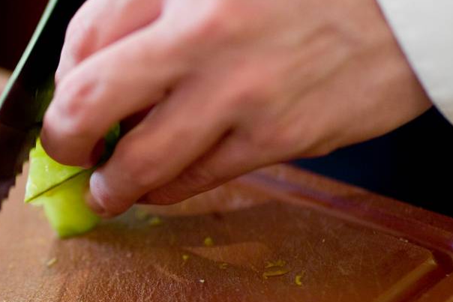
Query: How far is the pineapple chunk at (59, 193) to point (378, 297) in mm? A rough figure will do. Write numbers in words.
Result: one hundred nineteen millimetres
Query: dist point (283, 184) to point (282, 237) in mm? A rough figure will do. Write numbers in words.
Result: thirty-nine millimetres
Query: Depth to point (378, 297), please. Measure in mm. A rough figure will do. Write numbers in words.
Result: four hundred seventeen millimetres
Query: How far away from the viewer does the pineapple chunk at (59, 193) sit in mm? A rough figure will do. Write numbers in words.
Result: four hundred sixty millimetres
Query: Tell me the distance from the camera to point (60, 226). Measure in mm. A rough figure will do. Write numbers in words.
Result: four hundred seventy-two millimetres
Query: What's the z-distance of point (282, 237) from the camera in mm? A rough figure will do. Write numbers in words.
Result: four hundred fifty-nine millimetres
Query: Check whether the distance from the camera to point (283, 184) is below 200 millimetres. Yes or no?
Result: no
